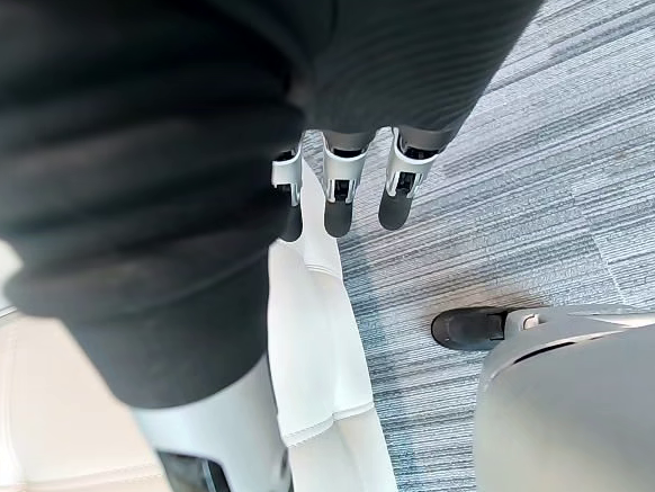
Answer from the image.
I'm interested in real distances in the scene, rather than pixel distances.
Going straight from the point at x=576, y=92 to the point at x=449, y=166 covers 21.4 cm.
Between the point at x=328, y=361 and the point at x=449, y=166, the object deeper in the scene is the point at x=449, y=166.
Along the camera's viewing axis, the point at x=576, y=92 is 56.4 cm out.
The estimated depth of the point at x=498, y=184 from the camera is 57.4 cm.
